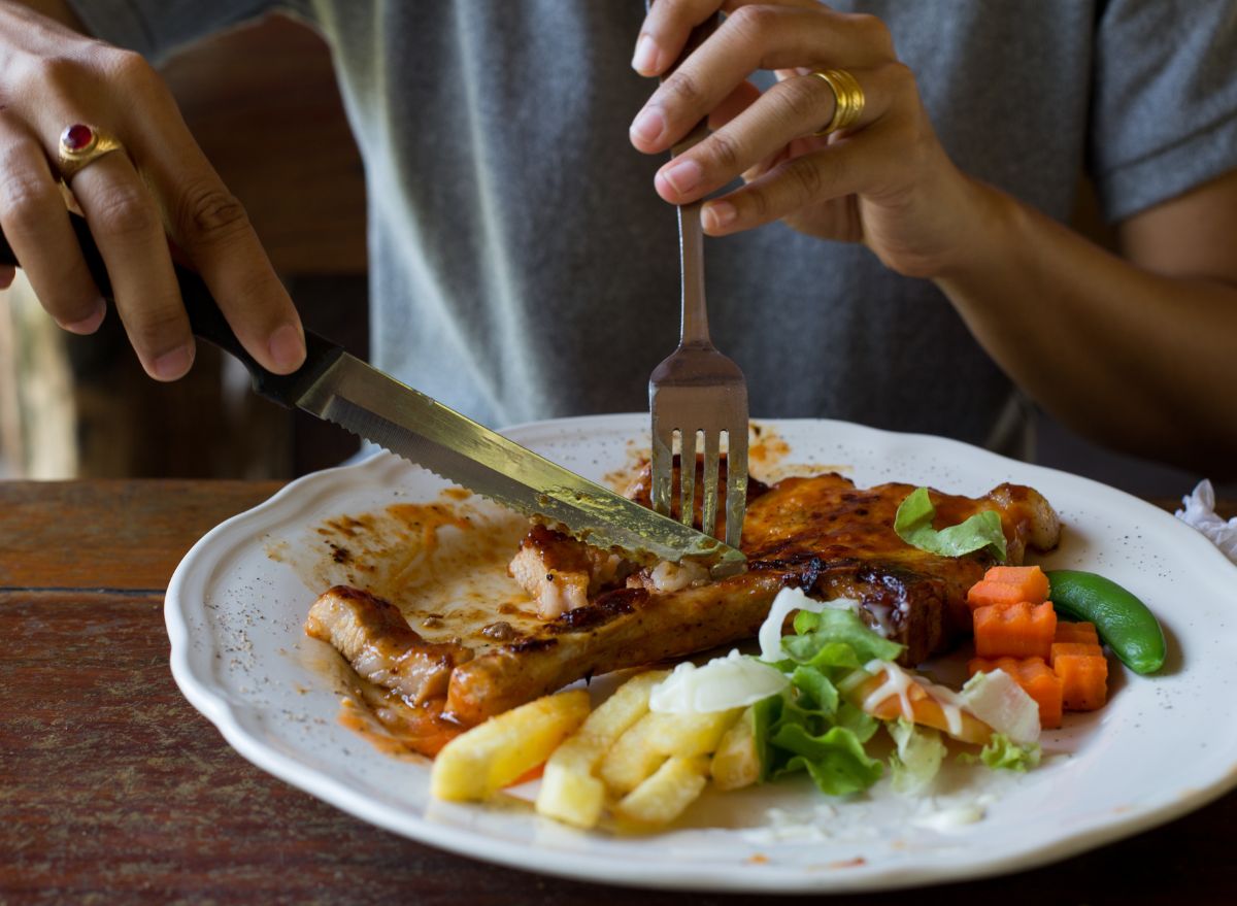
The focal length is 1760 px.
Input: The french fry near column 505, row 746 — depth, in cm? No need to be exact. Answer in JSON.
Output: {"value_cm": 35}
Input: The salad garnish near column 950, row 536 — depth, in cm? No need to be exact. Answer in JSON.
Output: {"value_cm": 45}
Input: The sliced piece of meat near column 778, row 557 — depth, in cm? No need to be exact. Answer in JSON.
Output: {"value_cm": 45}
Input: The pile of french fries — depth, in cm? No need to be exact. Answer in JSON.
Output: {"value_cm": 36}
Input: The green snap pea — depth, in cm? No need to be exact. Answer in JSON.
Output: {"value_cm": 42}
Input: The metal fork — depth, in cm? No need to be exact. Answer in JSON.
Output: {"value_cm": 46}
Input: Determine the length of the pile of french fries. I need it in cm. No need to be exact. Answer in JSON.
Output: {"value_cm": 7}
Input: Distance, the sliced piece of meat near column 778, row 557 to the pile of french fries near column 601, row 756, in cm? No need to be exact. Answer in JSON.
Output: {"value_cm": 10}
